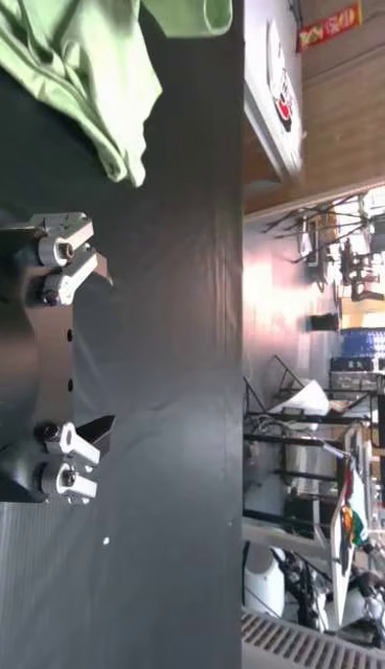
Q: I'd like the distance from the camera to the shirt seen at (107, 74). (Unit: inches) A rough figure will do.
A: 12 inches
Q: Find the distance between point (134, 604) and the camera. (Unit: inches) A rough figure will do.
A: 13 inches
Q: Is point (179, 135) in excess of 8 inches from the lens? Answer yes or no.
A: yes
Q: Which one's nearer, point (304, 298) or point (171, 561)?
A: point (171, 561)
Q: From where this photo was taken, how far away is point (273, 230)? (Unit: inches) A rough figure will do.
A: 146 inches
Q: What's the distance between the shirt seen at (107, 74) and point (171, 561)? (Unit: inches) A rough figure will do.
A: 20 inches
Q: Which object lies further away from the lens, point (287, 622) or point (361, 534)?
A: point (361, 534)
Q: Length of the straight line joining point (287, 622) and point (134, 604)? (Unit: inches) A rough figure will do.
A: 46 inches
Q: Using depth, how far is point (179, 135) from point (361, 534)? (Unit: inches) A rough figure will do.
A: 68 inches
